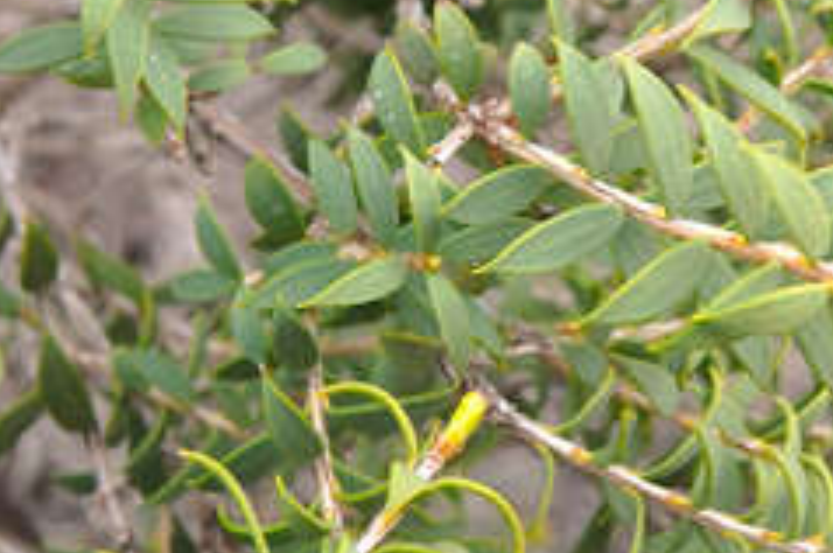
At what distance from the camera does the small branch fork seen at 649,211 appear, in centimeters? About 22.0 cm.
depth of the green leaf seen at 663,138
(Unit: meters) About 0.215 m.
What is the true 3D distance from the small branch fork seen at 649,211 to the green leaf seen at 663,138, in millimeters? About 9 mm.
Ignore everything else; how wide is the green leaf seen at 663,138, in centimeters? About 0.4 cm.
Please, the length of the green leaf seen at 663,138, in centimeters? About 1.4 cm.
